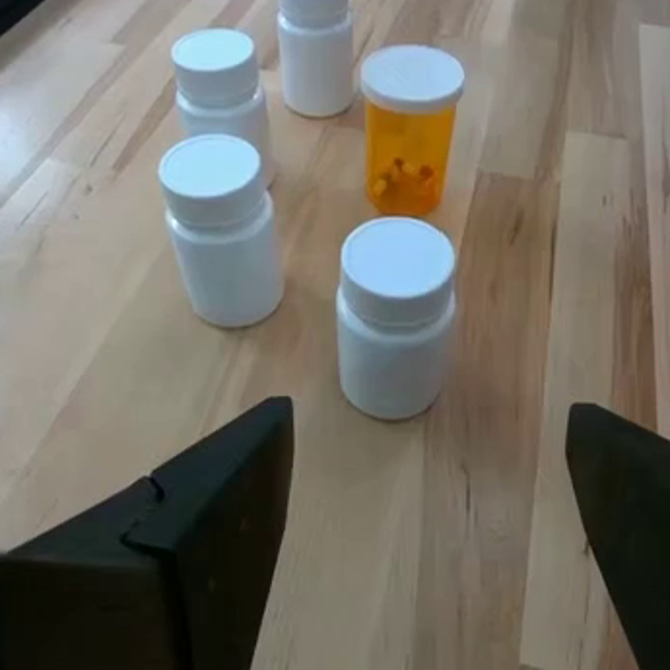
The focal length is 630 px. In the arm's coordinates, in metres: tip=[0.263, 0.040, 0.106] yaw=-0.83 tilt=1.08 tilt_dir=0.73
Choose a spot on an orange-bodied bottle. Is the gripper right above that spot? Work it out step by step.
Orange-bodied bottle: pixel (410, 74)
Spot straight below the gripper: (413, 631)
Gap right in the image ≈ 0.002 m
Gap up in the image ≈ 0.198 m
Image right, in the arm's axes = (cos(yaw), sin(yaw)) = (cos(-0.83), sin(-0.83)) = (0.675, -0.738)
Image up, in the arm's axes = (-sin(yaw), cos(yaw)) = (0.738, 0.675)
Move = gap right × image right + gap up × image up = 0.002 × (0.675, -0.738) + 0.198 × (0.738, 0.675) = (0.147, 0.132) m
New position = tip + move = (0.263, 0.040) + (0.147, 0.132) = (0.410, 0.172) m
Length of the move = √(0.147² + 0.132²) = 0.198 m
Lined up (within 0.02 m)? 0.198 ≥ 0.02, so no
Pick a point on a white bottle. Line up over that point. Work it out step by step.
White bottle: pixel (399, 259)
Spot straight below the gripper: (413, 631)
Gap right in the image ≈ -0.005 m
Gap up in the image ≈ 0.085 m
Image right, in the arm's axes = (cos(yaw), sin(yaw)) = (cos(-0.83), sin(-0.83)) = (0.675, -0.738)
Image up, in the arm's axes = (-sin(yaw), cos(yaw)) = (0.738, 0.675)
Move = gap right × image right + gap up × image up = -0.005 × (0.675, -0.738) + 0.085 × (0.738, 0.675) = (0.059, 0.061) m
New position = tip + move = (0.263, 0.040) + (0.059, 0.061) = (0.322, 0.101) m
Length of the move = √(0.059² + 0.061²) = 0.085 m
Lined up to begin with (within 0.02 m)? 0.085 ≥ 0.02, so no
